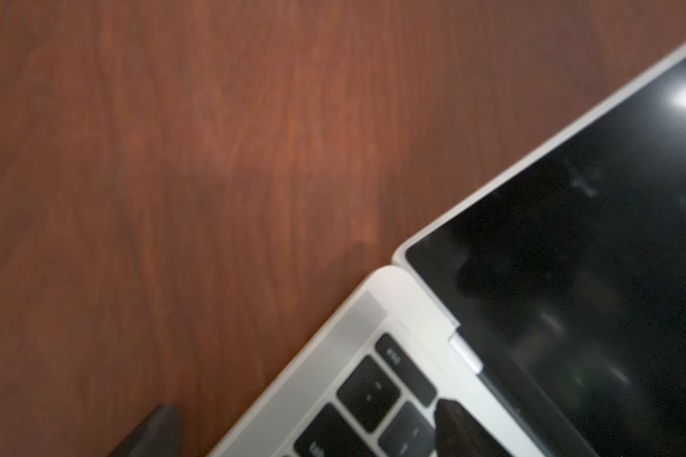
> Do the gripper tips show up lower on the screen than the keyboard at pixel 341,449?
no
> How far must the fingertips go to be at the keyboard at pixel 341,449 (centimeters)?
2.4
